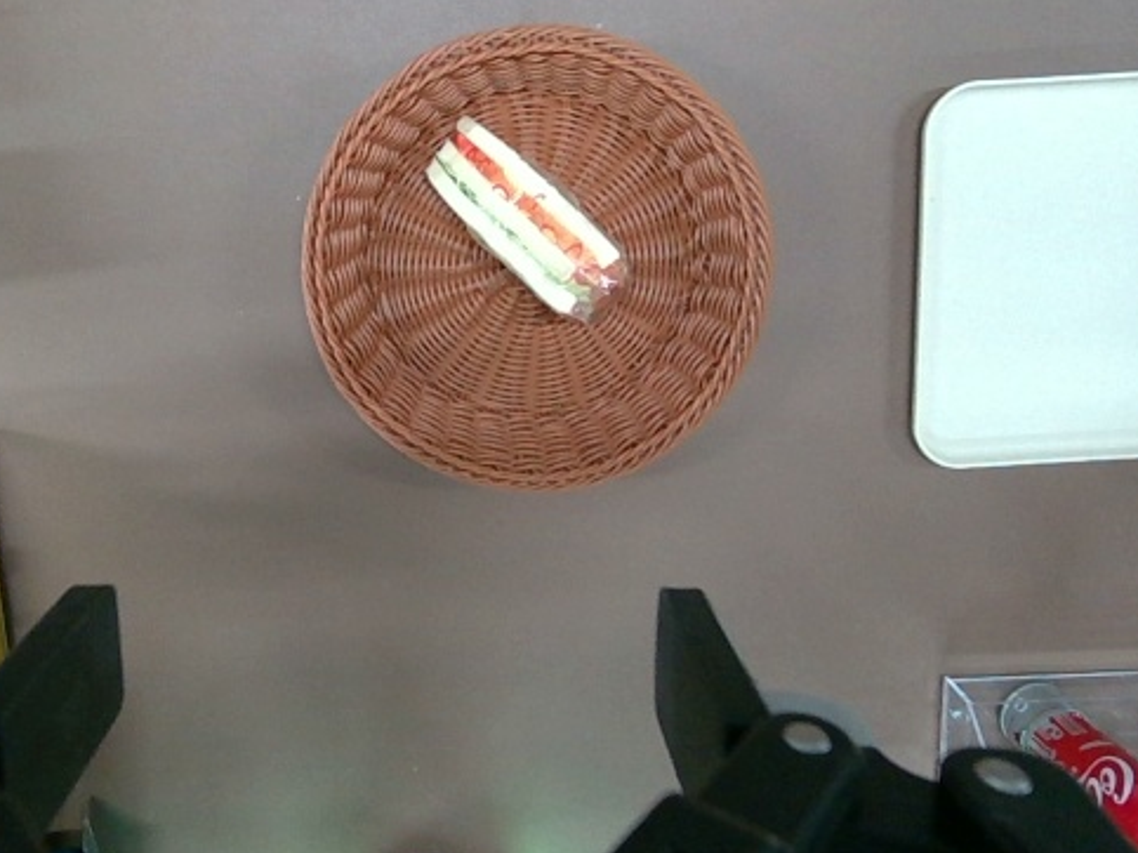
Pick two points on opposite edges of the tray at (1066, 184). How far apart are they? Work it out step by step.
Actual size ≈ 26.5 cm
Edge pixels: (1061, 78), (1061, 460)
Apparent size = 460 − 78 = 382 px
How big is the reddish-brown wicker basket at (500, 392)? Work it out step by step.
Actual size ≈ 28.9 cm
Edge pixels: (305, 258), (769, 258)
Apparent size = 769 − 305 = 464 px
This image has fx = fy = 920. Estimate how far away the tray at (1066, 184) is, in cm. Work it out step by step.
Depth = focal length × actual size / apparent size = 920 × 26.5 / 382 = 63.8 cm
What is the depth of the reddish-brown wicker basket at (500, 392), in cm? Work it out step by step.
Depth = focal length × actual size / apparent size = 920 × 28.9 / 464 = 57.3 cm
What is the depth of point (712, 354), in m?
0.592
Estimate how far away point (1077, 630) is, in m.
0.671
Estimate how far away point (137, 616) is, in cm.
68.0
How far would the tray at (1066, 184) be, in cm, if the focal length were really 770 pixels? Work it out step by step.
Depth = focal length × actual size / apparent size = 770 × 26.5 / 382 = 53.4 cm
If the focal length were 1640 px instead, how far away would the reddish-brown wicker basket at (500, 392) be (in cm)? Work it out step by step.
Depth = focal length × actual size / apparent size = 1640 × 28.9 / 464 = 102.1 cm
